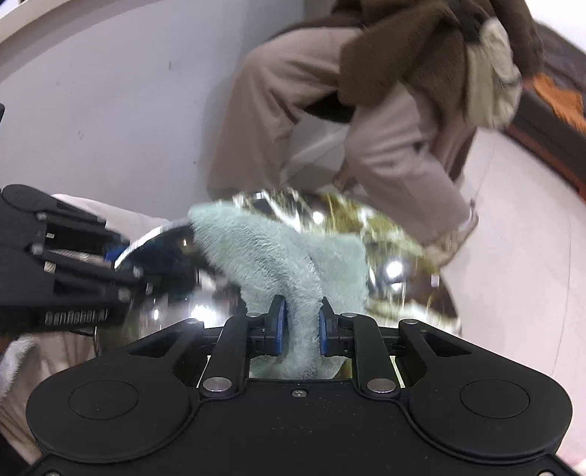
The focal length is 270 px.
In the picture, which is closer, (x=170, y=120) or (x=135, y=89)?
(x=135, y=89)

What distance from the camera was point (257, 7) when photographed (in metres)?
0.527

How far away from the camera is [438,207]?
613 millimetres

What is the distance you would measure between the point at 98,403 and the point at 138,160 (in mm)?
679

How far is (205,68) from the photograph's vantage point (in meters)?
0.564

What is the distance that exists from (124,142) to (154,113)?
0.095 m

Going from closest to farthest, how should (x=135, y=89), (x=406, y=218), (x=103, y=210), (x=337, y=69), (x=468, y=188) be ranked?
(x=103, y=210), (x=135, y=89), (x=337, y=69), (x=406, y=218), (x=468, y=188)

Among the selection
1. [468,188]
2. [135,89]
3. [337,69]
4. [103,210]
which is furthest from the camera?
[468,188]

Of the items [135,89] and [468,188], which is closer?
[135,89]

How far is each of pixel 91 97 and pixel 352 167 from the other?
23.17 inches

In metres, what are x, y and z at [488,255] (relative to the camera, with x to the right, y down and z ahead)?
(0.715, 0.067, 0.836)

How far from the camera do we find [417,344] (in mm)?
75

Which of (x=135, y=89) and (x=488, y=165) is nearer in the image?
(x=135, y=89)

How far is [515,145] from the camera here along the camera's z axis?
1353mm

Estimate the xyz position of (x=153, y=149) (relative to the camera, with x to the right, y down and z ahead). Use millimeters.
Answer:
(-348, -218, 604)

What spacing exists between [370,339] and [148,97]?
2.134ft

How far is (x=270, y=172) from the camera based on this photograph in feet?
2.456

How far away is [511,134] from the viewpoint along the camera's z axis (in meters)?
1.364

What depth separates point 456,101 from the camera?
0.416 m

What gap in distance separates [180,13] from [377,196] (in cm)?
62.5

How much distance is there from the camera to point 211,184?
82.0cm

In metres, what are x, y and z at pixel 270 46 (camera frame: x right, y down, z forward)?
(-0.052, -0.417, 0.501)

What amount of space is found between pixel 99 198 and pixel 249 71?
467mm
